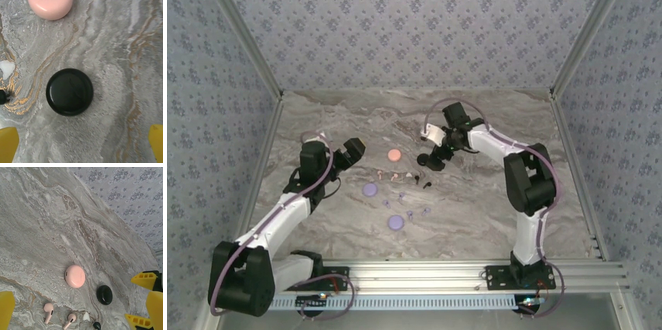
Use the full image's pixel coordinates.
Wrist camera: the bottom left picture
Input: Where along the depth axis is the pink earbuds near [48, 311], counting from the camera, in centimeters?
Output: 22.7 cm.
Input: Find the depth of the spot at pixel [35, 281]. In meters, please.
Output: 0.235 m.
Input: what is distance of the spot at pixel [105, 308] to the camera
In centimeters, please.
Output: 34.6 cm.
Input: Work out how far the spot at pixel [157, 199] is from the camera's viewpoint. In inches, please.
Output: 20.9 in.
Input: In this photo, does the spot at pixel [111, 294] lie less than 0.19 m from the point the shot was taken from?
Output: No.
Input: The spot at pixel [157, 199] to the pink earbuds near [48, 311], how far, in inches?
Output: 22.0 in.
